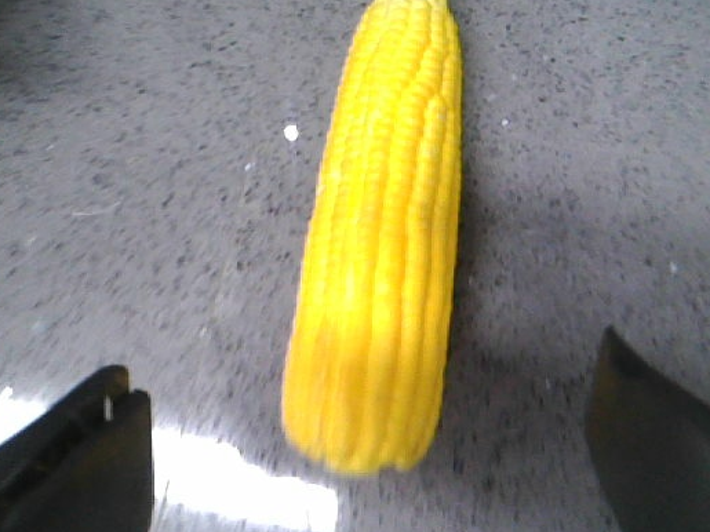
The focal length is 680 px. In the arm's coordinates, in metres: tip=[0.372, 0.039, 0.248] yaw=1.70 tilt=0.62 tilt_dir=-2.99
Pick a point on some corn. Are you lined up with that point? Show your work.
Corn: pixel (364, 370)
Where the gripper would land if lowered straight down: (375, 408)
Offset right in the picture ≈ -0.004 m
Offset up in the picture ≈ 0.012 m
Picture right, in the arm's axes = (cos(yaw), sin(yaw)) = (cos(1.70), sin(1.70)) = (-0.129, 0.992)
Picture up, in the arm's axes = (-sin(yaw), cos(yaw)) = (-0.992, -0.129)
Move = offset right · picture right + offset up · picture up = -0.004 · (-0.129, 0.992) + 0.012 · (-0.992, -0.129) = (-0.011, -0.006) m
Goal = tip + move = (0.372, 0.039) + (-0.011, -0.006) = (0.361, 0.033) m
Length of the move = √((-0.011)² + (-0.006)²) = 0.013 m
Lined up (within 0.02 m)? 0.013 < 0.02, so yes
